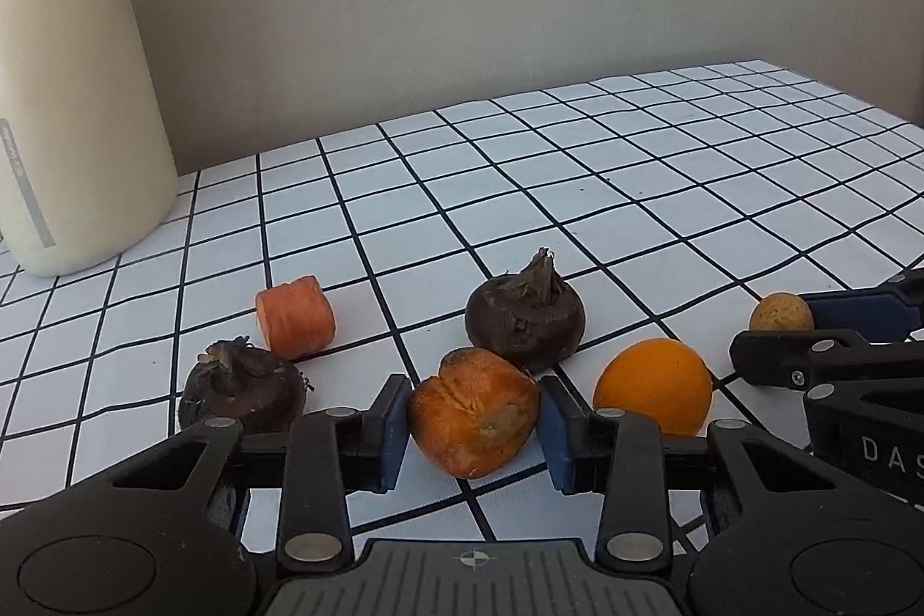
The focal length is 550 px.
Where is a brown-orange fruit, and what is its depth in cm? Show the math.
Location: (473, 414)
Edge pixels: (434, 463), (509, 362)
Size in pixels = sqrt((509 - 434)^2 + (463 - 362)^2) = 126 px
Actual size ≈ 3.3 cm
Distance = focal length * actual size / size in pixels = 550 * 3.3 / 126 = 14.4 cm
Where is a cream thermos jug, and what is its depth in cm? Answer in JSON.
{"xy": [45, 60], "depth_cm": 21.0}
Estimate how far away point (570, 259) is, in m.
0.248
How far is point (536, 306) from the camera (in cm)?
18.7
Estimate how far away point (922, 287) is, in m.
0.133
